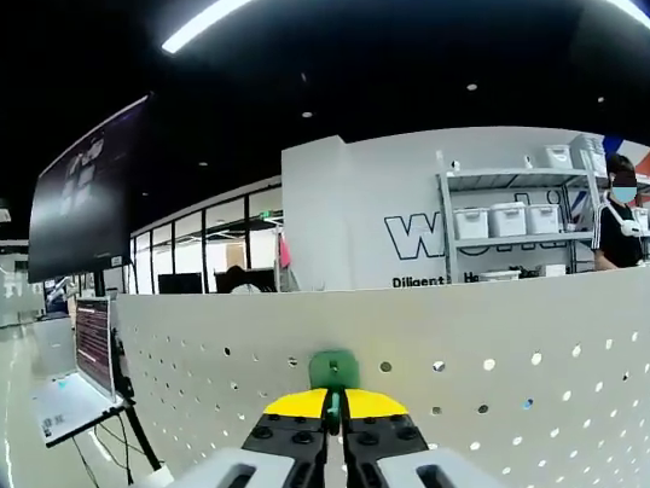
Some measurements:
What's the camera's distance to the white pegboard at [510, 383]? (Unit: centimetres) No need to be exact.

8

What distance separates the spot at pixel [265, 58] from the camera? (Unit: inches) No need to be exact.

66

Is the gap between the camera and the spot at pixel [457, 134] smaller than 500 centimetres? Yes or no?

Yes

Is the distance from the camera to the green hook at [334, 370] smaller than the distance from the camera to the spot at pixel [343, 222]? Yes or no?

Yes

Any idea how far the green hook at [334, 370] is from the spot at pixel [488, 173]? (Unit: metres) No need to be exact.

2.21

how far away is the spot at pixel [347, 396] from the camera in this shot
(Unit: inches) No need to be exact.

4

